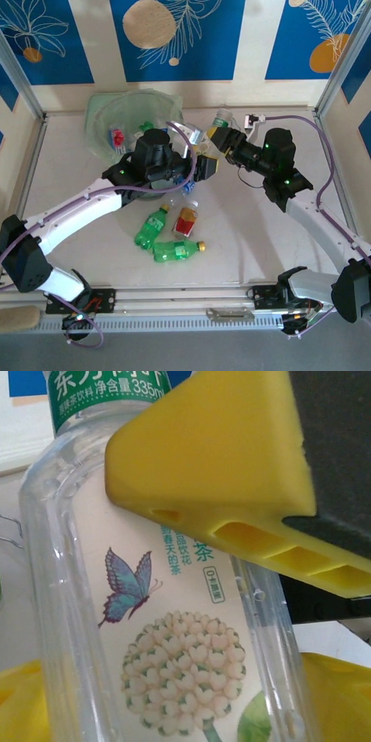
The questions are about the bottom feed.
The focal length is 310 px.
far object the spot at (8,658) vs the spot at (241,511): The spot at (8,658).
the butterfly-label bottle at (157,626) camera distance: 0.059 metres.
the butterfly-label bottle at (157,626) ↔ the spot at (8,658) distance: 0.367 metres.
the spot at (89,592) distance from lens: 0.059 metres.
